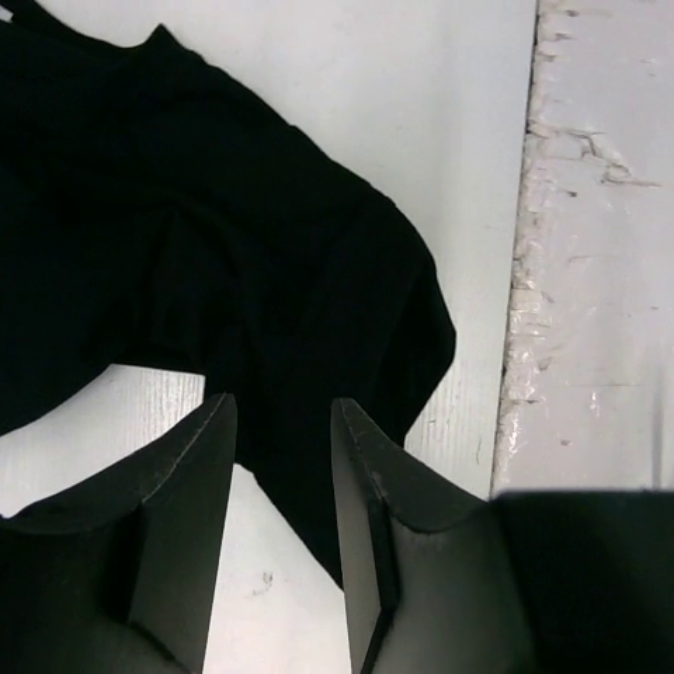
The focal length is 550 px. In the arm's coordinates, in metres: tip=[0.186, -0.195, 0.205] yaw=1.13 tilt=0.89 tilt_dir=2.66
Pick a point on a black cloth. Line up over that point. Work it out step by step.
Black cloth: at (72, 252)
Going straight down, the gripper lands at: (278, 376)
Offset right in the picture ≈ -0.120 m
Offset up in the picture ≈ 0.073 m
Picture right, in the arm's axes = (cos(yaw), sin(yaw)) = (cos(1.13), sin(1.13)) = (0.427, 0.904)
Picture up, in the arm's axes = (-sin(yaw), cos(yaw)) = (-0.904, 0.427)
Move = offset right * picture right + offset up * picture up = -0.120 * (0.427, 0.904) + 0.073 * (-0.904, 0.427) = (-0.117, -0.077) m
Goal = tip + move = (0.186, -0.195) + (-0.117, -0.077) = (0.069, -0.272) m
Length of the move = sqrt((-0.117)^2 + (-0.077)^2) = 0.140 m
Lined up before moving (within 0.02 m)? 0.140 >= 0.02, so no
